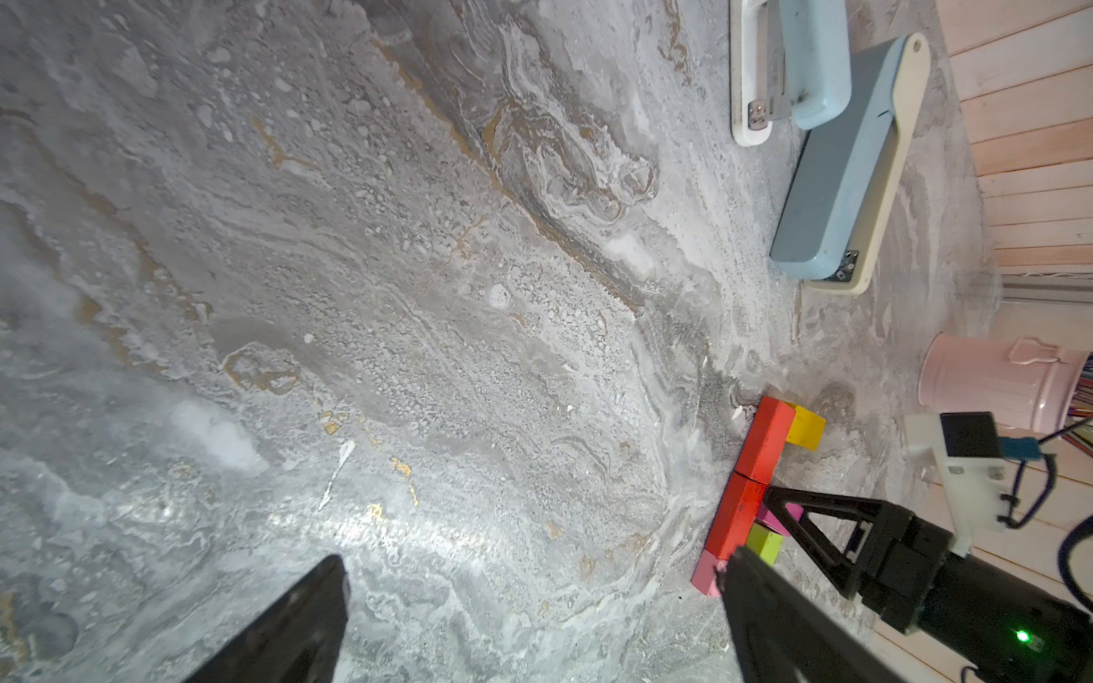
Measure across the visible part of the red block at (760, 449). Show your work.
True size ≈ 5.8 cm
Opposite edges: (750, 478), (780, 401)
Size in the image = √((780 − 750)² + (478 − 401)²) = 83 px
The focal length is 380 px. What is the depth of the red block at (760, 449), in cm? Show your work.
Distance from the camera = focal length × true size ÷ size in the image = 380 × 5.8 ÷ 83 = 26.6 cm
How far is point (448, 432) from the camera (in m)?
0.17
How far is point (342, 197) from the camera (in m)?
0.13
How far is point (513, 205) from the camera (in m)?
0.17
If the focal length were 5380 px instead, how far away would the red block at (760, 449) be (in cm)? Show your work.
Distance from the camera = focal length × true size ÷ size in the image = 5380 × 5.8 ÷ 83 = 376.0 cm
